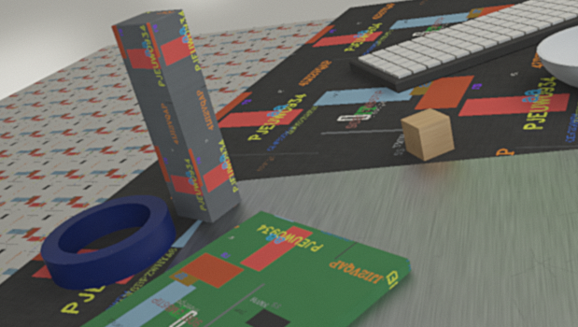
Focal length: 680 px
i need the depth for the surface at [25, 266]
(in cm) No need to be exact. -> 59 cm
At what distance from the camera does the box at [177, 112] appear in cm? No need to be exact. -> 53 cm
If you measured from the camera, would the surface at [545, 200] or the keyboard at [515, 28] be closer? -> the surface at [545, 200]
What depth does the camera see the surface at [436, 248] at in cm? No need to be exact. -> 46 cm
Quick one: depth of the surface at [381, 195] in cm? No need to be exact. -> 55 cm
